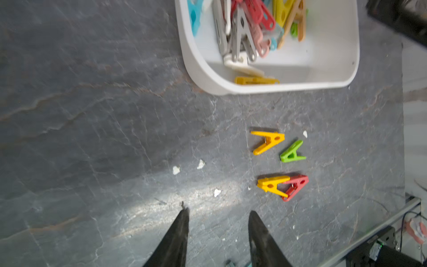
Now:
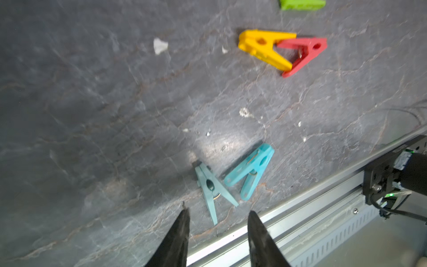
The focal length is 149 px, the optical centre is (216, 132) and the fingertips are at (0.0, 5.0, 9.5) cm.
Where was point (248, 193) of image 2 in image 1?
out of view
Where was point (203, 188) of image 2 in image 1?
out of view
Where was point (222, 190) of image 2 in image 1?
out of view
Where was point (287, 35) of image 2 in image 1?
[284, 179]
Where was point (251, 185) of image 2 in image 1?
out of view
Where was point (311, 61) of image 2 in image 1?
[299, 190]
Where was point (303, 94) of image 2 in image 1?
[295, 206]
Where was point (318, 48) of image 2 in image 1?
[303, 182]
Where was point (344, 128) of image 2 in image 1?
[326, 226]
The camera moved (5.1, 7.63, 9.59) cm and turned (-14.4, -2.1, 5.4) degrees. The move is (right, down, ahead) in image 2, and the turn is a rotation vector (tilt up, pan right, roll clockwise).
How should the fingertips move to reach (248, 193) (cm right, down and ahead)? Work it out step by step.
Match in image 1: out of view, so can't triangulate
Depth by eye ~ 14.5 cm
Right of the camera ~ 3.0 cm
Down from the camera ~ 5.6 cm
From the fingertips = (right, down, depth) - fingertips = (3.0, 5.6, 14.5) - (0.0, 5.0, 9.5) = (3.0, 0.6, 5.0) cm
Between the fingers? no
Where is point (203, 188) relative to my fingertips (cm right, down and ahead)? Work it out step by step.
Match in image 1: out of view, so can't triangulate
Depth by eye ~ 12.4 cm
Right of the camera ~ -1.1 cm
Down from the camera ~ 4.4 cm
From the fingertips = (right, down, depth) - fingertips = (-1.1, 4.4, 12.4) - (0.0, 5.0, 9.5) = (-1.1, -0.6, 2.9) cm
Between the fingers? no
